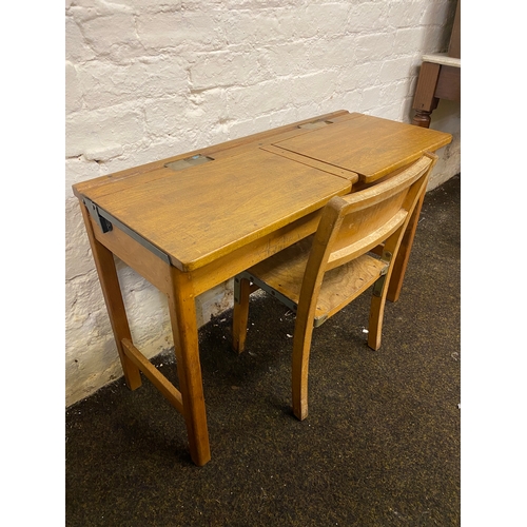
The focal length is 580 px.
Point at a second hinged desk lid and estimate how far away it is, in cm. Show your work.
Pixel: (365, 144)
Opposite edges: (266, 149), (451, 138)
Size in the image = sqrt((451 - 266)^2 + (149 - 138)^2) = 185 px
True size: about 58.3 cm
Depth = focal length * true size / size in the image = 580 * 58.3 / 185 = 182.8 cm
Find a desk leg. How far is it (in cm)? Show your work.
Pixel: (188, 363)
Opposite edges: (175, 268), (200, 464)
Size in the image = sqrt((200 - 175)^2 + (464 - 268)^2) = 198 px
True size: about 49.9 cm
Depth = focal length * true size / size in the image = 580 * 49.9 / 198 = 146.2 cm
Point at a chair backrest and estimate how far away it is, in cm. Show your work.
Pixel: (365, 222)
Opposite edges: (299, 298), (436, 159)
Size in the image = sqrt((436 - 299)^2 + (298 - 159)^2) = 195 px
True size: about 51.2 cm
Depth = focal length * true size / size in the image = 580 * 51.2 / 195 = 152.3 cm
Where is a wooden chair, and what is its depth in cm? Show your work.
Pixel: (336, 265)
Opposite edges: (241, 351), (431, 155)
Size in the image = sqrt((431 - 241)^2 + (351 - 155)^2) = 273 px
True size: about 78.7 cm
Depth = focal length * true size / size in the image = 580 * 78.7 / 273 = 167.2 cm
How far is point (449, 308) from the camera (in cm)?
238.8
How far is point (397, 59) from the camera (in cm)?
245.6
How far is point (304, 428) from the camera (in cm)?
184.1
